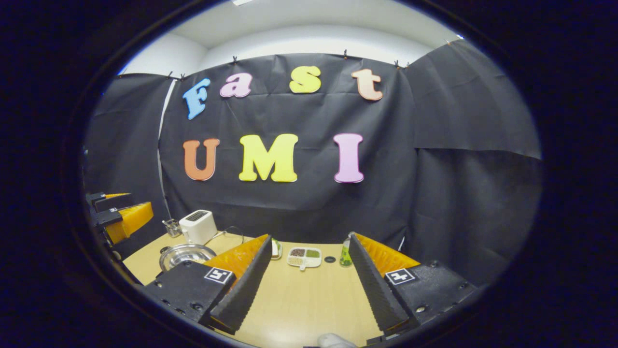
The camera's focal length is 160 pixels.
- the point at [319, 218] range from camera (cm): 91
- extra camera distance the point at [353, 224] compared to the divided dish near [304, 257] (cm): 26
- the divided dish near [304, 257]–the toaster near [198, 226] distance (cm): 58
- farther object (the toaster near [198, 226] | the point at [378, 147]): point at [378, 147]
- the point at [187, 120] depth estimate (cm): 78
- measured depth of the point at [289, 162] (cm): 89
